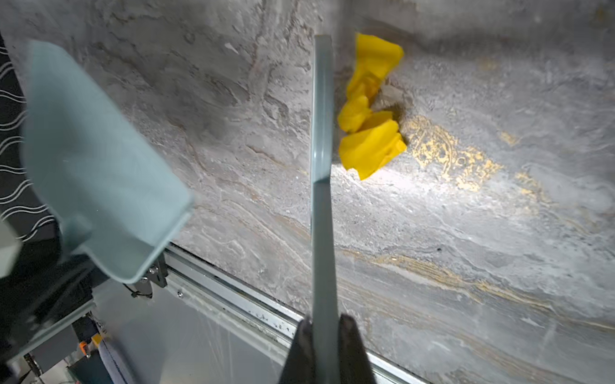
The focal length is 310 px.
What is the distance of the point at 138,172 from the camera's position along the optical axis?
0.221m

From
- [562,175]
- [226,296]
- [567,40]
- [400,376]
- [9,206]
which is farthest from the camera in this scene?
[9,206]

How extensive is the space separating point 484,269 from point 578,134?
0.307 ft

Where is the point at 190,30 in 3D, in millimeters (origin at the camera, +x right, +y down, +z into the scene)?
(-102, -133, 263)

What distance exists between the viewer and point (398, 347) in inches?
10.64

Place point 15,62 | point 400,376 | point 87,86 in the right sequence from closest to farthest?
point 87,86 < point 400,376 < point 15,62

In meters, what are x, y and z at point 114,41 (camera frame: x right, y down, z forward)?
(-0.209, -0.155, 0.333)

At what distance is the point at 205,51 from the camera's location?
0.263m

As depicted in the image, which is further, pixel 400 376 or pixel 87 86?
pixel 400 376

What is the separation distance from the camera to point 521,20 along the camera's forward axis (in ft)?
0.446

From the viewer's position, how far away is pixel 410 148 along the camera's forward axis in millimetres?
193

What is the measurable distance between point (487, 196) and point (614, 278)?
0.234 ft

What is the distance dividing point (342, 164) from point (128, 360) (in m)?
0.790

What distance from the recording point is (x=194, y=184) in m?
0.352

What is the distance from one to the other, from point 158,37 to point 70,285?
0.701ft

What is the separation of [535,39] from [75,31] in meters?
0.467

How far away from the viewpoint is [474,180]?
17.9 cm

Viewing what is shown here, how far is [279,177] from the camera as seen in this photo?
10.70 inches

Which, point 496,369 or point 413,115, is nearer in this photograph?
point 413,115

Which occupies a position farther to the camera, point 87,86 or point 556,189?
point 87,86

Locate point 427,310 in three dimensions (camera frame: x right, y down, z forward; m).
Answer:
(0.092, 0.083, 0.237)

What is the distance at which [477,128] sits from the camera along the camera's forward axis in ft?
0.546
